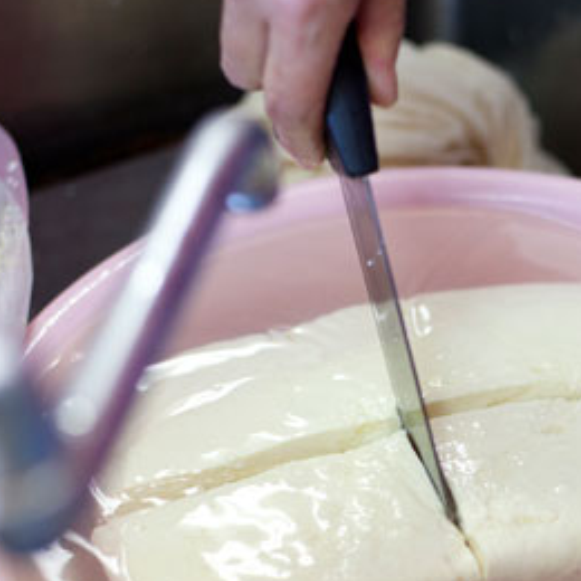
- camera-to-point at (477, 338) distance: 96.1 cm
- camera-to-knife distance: 90.0 cm
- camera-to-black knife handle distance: 84.4 cm
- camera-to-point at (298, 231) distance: 101.3 cm
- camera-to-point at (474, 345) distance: 95.8 cm
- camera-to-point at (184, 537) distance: 86.8 cm
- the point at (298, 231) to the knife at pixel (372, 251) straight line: 12.3 cm
